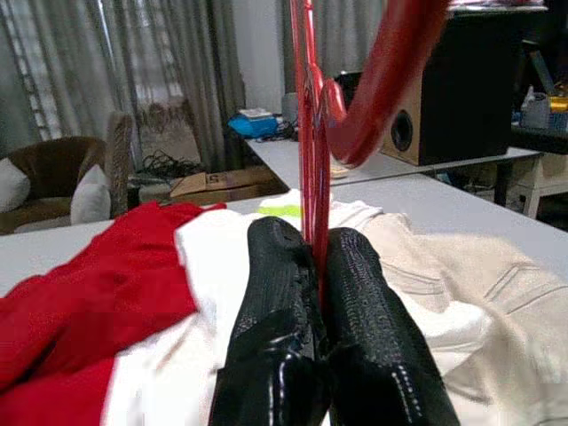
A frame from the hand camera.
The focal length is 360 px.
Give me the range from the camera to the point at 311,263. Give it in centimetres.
7.9
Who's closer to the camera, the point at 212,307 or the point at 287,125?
point at 212,307
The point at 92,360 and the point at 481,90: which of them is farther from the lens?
point at 481,90
